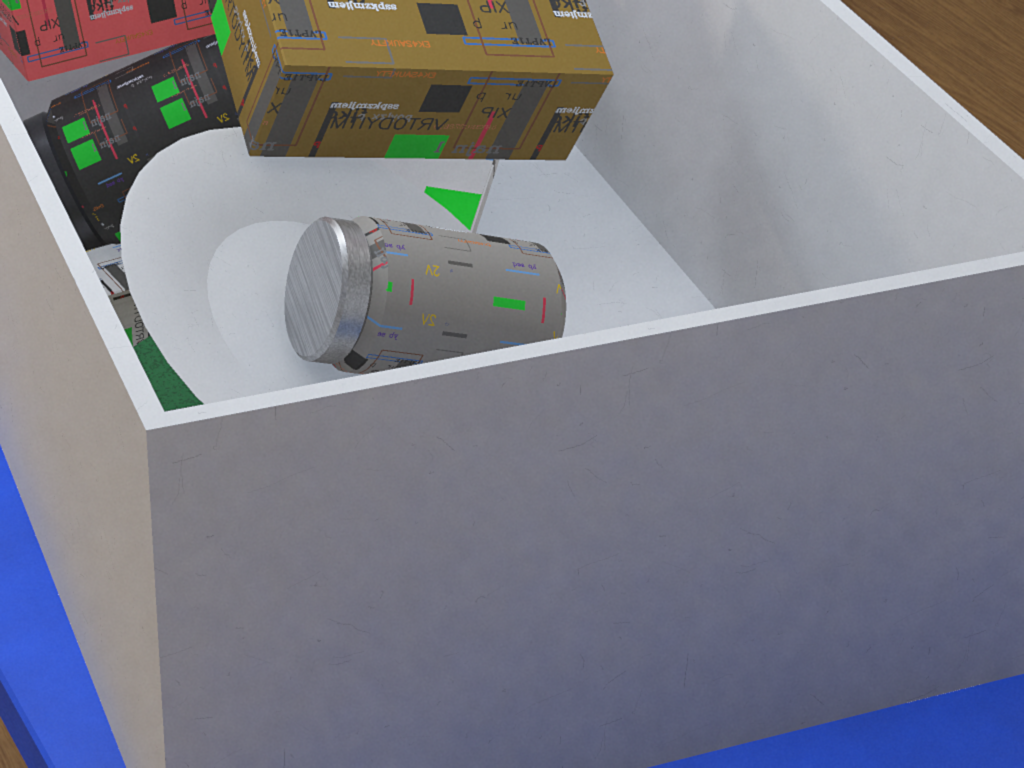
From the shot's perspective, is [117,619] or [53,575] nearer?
[117,619]

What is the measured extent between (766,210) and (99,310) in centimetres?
45.2

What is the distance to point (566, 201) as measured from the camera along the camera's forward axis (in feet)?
4.792

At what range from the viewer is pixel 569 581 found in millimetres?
988

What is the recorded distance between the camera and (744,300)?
4.362 feet

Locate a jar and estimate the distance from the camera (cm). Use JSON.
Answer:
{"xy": [415, 294], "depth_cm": 110.4}

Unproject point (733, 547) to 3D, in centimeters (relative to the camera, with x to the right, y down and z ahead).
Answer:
(8.9, 6.6, 101.2)

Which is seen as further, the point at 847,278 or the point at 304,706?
the point at 847,278

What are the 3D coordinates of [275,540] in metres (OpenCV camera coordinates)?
(-0.087, 0.057, 0.922)

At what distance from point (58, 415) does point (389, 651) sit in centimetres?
18.7

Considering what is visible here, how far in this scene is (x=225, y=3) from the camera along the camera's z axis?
1.215 meters

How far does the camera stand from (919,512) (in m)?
1.042

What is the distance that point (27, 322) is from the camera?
1.087m

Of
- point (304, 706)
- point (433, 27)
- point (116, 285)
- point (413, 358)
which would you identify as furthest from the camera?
point (116, 285)

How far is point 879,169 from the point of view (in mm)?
1164

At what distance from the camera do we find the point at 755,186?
1292mm

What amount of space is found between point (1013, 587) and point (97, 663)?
397mm

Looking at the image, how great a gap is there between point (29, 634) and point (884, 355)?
40.6 centimetres
